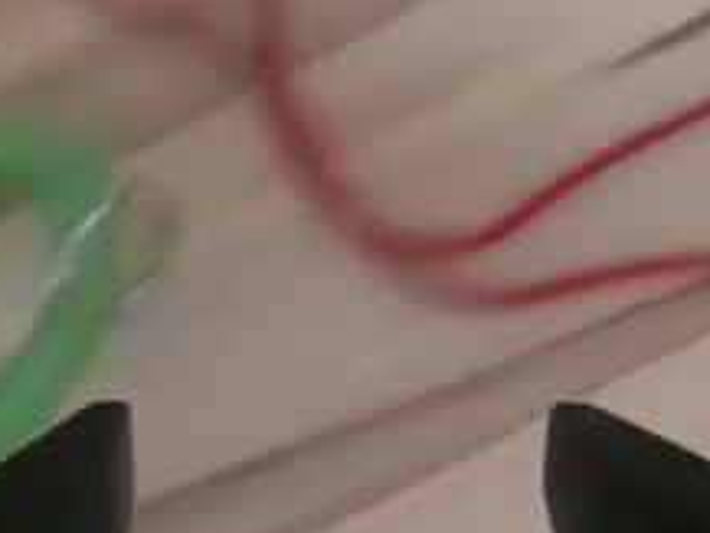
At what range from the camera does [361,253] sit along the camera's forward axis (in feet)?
0.542

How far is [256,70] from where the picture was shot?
15.6cm

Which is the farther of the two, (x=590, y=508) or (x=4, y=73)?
(x=4, y=73)

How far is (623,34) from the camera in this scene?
0.528 ft

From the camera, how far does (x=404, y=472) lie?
176 millimetres

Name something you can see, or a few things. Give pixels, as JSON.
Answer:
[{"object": "red rubber band", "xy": [338, 201]}]

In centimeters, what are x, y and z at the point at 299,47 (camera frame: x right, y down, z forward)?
(-0.9, -3.2, 15.6)

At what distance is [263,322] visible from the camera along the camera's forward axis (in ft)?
0.545

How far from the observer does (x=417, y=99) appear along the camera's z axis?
0.525ft

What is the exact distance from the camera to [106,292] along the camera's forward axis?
0.162 m

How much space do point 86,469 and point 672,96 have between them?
113mm

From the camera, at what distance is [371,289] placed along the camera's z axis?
0.167 metres

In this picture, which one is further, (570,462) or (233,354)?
(233,354)

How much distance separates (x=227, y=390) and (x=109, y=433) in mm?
71

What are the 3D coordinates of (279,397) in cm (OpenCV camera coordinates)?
(-1.2, 2.1, 17.0)
